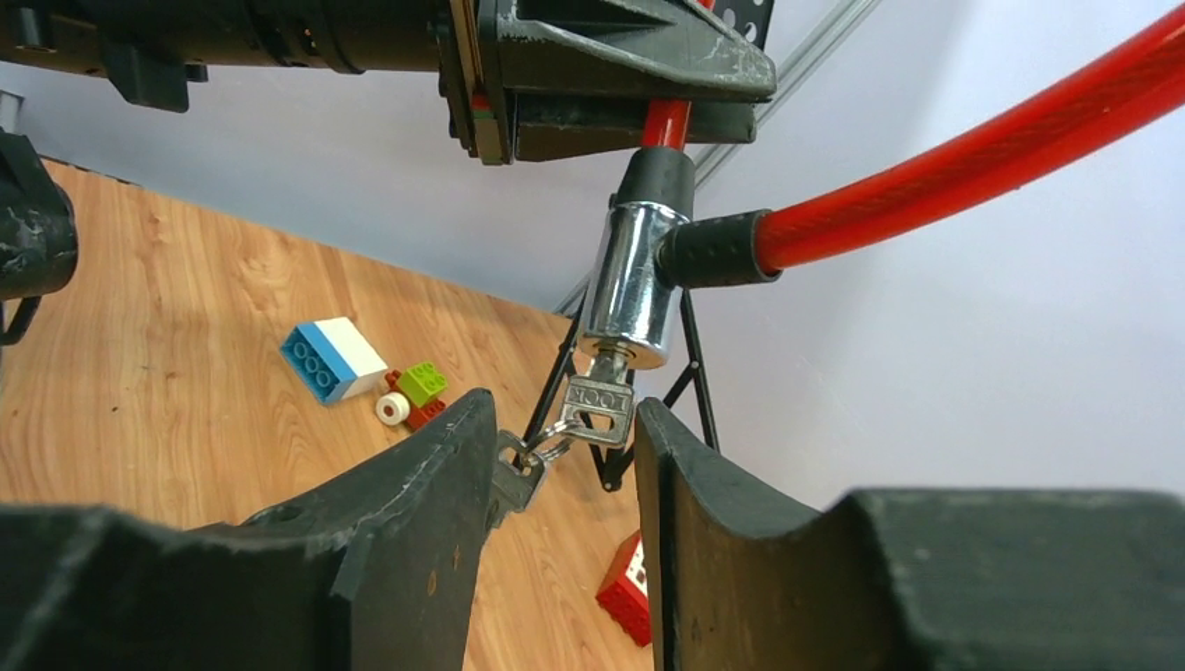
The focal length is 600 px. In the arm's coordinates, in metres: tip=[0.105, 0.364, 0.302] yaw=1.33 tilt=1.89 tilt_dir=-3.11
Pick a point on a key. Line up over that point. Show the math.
Key: at (601, 406)
Where the gripper would land: (562, 404)
Offset right in the image: about 0.006 m
Offset up in the image: about -0.004 m
Image right, in the arm's axes = (cos(yaw), sin(yaw)) = (cos(1.33), sin(1.33)) = (0.238, 0.971)
Image up, in the arm's axes = (-sin(yaw), cos(yaw)) = (-0.971, 0.238)
Move = offset right * image right + offset up * image up = 0.006 * (0.238, 0.971) + (-0.004) * (-0.971, 0.238) = (0.005, 0.005) m
Target = tip + move = (0.105, 0.364) + (0.005, 0.005) = (0.110, 0.369) m
Length of the move = sqrt(0.005^2 + 0.005^2) = 0.007 m
Lined up before moving (within 0.02 m)? 0.007 < 0.02, so yes
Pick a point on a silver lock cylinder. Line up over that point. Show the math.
Silver lock cylinder: at (629, 287)
Where the gripper would land: (562, 404)
Offset right in the image: about -0.003 m
Offset up in the image: about 0.013 m
Image right, in the arm's axes = (cos(yaw), sin(yaw)) = (cos(1.33), sin(1.33)) = (0.238, 0.971)
Image up, in the arm's axes = (-sin(yaw), cos(yaw)) = (-0.971, 0.238)
Move = offset right * image right + offset up * image up = -0.003 * (0.238, 0.971) + 0.013 * (-0.971, 0.238) = (-0.013, 0.000) m
Target = tip + move = (0.105, 0.364) + (-0.013, 0.000) = (0.092, 0.364) m
Length of the move = sqrt((-0.013)^2 + 0.000^2) = 0.013 m
Lined up before moving (within 0.02 m)? 0.013 < 0.02, so yes
